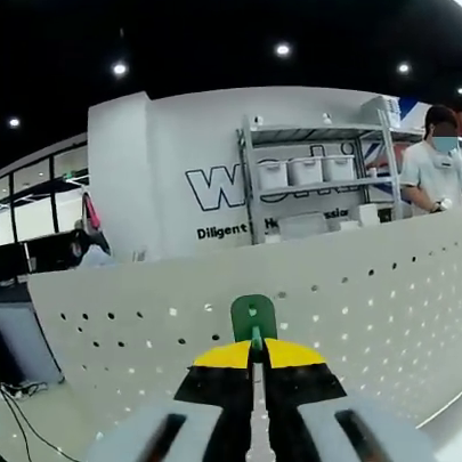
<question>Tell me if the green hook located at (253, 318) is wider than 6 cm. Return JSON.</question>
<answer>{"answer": false}</answer>
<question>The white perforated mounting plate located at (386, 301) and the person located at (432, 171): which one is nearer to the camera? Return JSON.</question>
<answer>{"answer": "white perforated mounting plate"}</answer>
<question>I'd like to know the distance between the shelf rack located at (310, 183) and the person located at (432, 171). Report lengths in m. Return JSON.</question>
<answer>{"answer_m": 1.094}</answer>
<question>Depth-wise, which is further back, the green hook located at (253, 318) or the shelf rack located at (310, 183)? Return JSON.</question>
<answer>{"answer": "shelf rack"}</answer>
